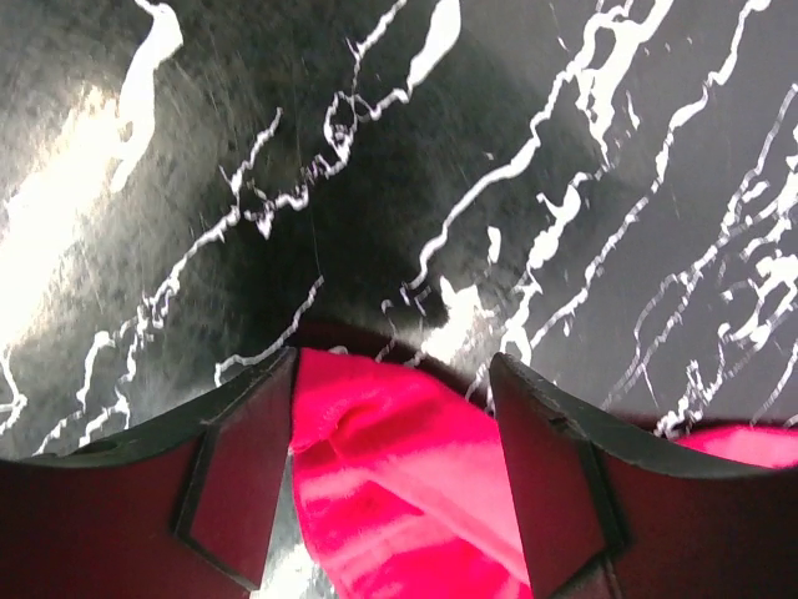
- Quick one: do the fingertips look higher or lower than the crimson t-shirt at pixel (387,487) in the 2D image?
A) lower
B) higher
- B) higher
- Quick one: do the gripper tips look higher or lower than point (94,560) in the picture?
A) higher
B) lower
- A) higher
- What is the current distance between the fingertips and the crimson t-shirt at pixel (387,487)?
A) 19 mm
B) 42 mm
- B) 42 mm
